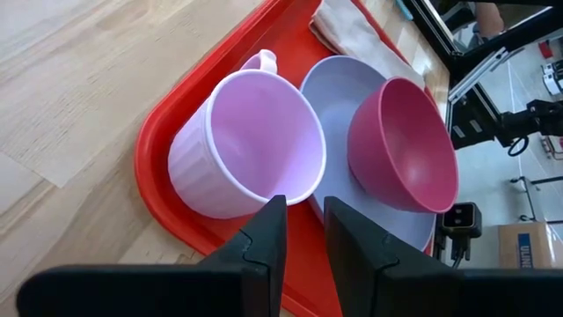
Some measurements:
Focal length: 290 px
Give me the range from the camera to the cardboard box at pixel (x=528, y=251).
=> about 2.641 m
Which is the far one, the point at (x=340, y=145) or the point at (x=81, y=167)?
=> the point at (x=340, y=145)
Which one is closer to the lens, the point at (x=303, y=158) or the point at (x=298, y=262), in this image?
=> the point at (x=303, y=158)
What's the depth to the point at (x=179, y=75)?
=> about 0.251 m
